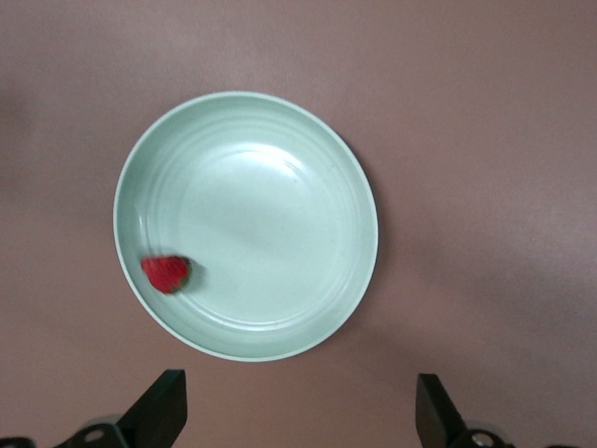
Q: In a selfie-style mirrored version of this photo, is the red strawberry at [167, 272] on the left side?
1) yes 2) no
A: 2
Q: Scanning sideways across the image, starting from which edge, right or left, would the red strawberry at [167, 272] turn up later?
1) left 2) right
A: 2
